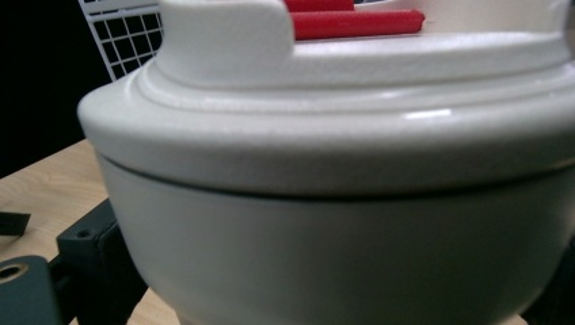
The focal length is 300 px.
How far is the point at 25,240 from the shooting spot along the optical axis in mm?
317

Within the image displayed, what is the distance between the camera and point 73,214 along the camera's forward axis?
348mm

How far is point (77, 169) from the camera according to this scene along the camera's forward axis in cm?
45.0
